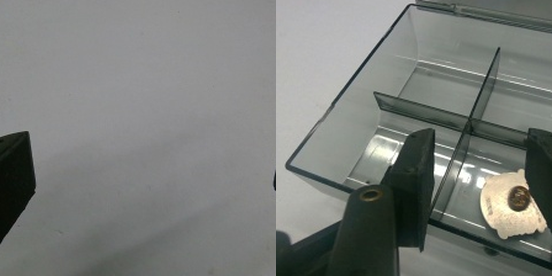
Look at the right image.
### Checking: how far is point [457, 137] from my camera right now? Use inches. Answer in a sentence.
It's roughly 6.3 inches from the lens.

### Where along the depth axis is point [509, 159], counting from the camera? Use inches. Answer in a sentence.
I'd estimate 5.8 inches.

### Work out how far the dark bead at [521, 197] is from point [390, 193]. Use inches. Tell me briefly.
Estimated: 3.6 inches.

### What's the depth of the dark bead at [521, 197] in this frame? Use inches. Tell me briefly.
Roughly 5.2 inches.

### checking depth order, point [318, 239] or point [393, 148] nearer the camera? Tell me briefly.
Going with point [318, 239].

